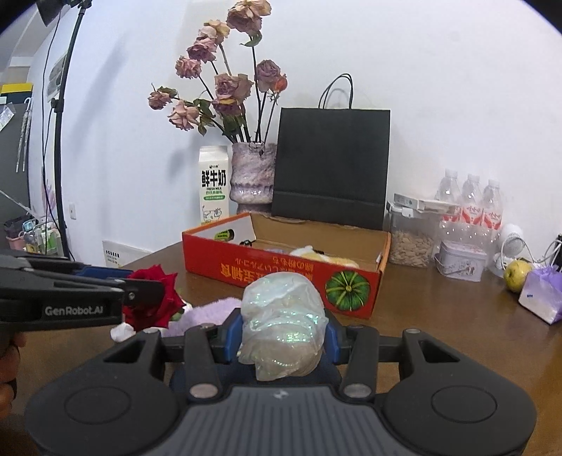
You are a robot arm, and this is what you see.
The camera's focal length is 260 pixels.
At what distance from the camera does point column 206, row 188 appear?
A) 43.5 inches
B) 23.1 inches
B)
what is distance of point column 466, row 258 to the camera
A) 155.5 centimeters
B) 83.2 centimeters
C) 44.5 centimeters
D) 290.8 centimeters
C)
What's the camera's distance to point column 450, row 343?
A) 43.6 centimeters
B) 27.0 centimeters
B)
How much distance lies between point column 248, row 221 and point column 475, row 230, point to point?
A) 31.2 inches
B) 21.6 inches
B)
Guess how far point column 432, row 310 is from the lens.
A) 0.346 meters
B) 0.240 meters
A)
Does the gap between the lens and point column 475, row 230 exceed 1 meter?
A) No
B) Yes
A)
